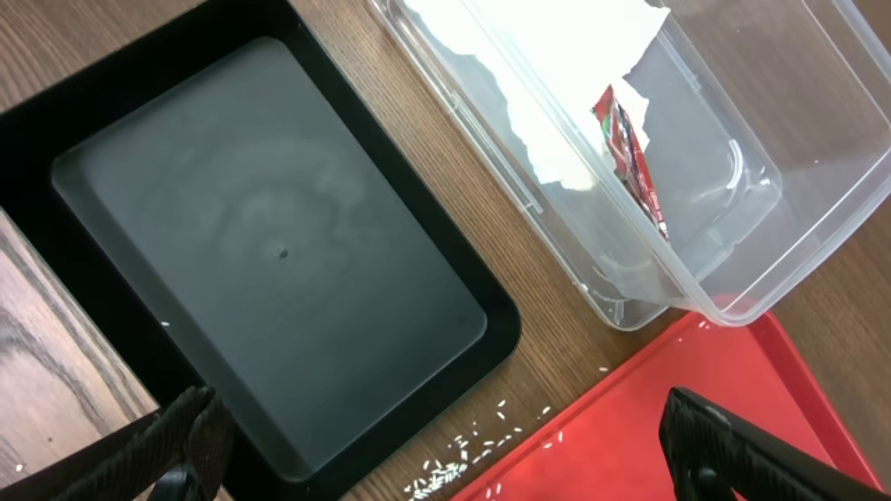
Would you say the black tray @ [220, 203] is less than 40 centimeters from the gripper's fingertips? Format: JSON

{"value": true}

